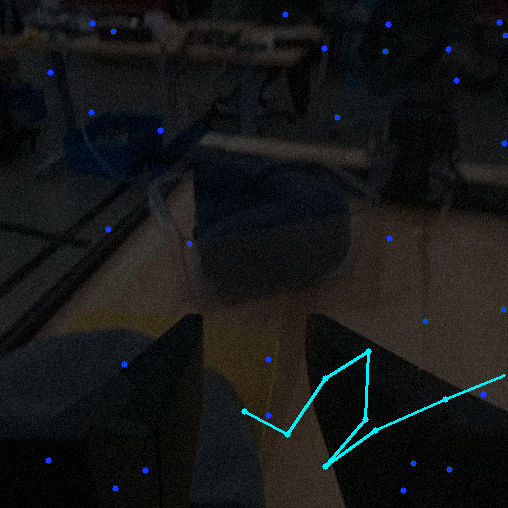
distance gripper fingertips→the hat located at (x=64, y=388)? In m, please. 0.194 meters
